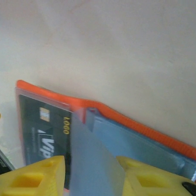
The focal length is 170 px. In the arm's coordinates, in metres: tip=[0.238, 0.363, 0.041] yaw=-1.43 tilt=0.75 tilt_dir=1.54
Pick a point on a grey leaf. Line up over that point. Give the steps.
Grey leaf: at (92, 144)
Going straight down, the gripper lands at: (112, 147)
Gap right in the image ≈ -0.015 m
Gap up in the image ≈ -0.003 m
Image right, in the arm's axes = (cos(yaw), sin(yaw)) = (cos(-1.43), sin(-1.43)) = (0.140, -0.990)
Image up, in the arm's axes = (-sin(yaw), cos(yaw)) = (0.990, 0.140)
Move = gap right × image right + gap up × image up = -0.015 × (0.140, -0.990) + (-0.003) × (0.990, 0.140) = (-0.005, 0.014) m
Goal = tip + move = (0.238, 0.363) + (-0.005, 0.014) = (0.233, 0.377) m
Length of the move = √((-0.005)² + 0.014²) = 0.015 m
Already lined up (within 0.02 m)? 0.015 < 0.02, so yes
